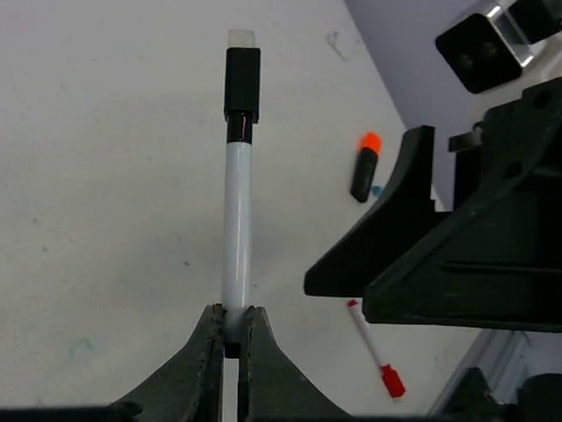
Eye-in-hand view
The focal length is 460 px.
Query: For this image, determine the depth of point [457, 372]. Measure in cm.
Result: 54 cm
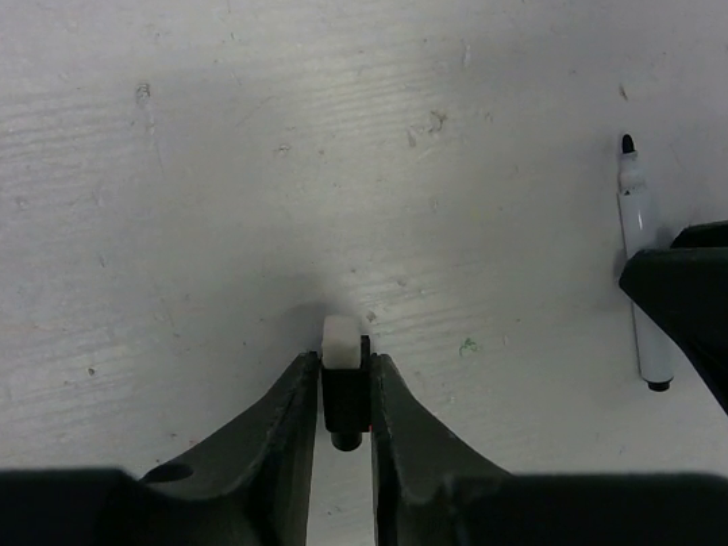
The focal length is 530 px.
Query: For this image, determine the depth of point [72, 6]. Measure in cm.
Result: 12 cm
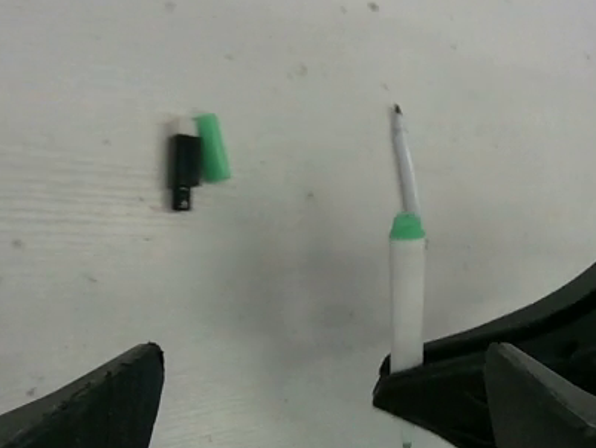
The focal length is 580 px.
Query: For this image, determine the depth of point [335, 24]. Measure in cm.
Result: 33 cm
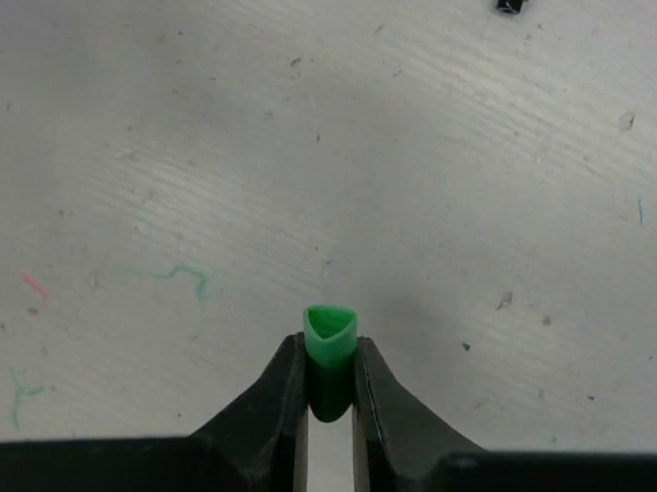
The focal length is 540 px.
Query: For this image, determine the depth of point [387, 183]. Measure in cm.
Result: 17 cm
